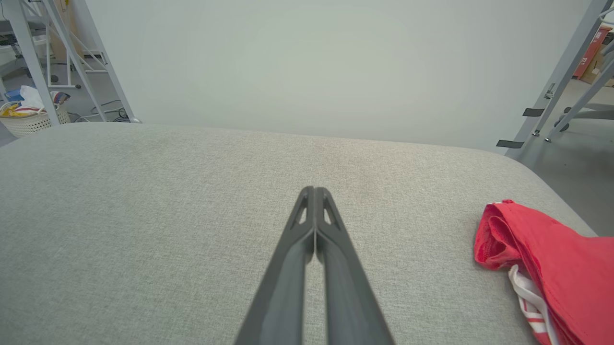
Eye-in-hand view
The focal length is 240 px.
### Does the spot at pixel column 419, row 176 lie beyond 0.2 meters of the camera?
yes

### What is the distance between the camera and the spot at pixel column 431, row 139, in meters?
Somewhere near 0.661 meters.

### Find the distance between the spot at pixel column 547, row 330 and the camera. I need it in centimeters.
About 18.4 centimeters.

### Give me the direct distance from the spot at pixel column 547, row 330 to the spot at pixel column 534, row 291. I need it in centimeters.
That's roughly 3.2 centimeters.

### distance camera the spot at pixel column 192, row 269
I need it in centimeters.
It's 23.8 centimeters away.

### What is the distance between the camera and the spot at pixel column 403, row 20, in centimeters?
Estimated at 50.3 centimeters.

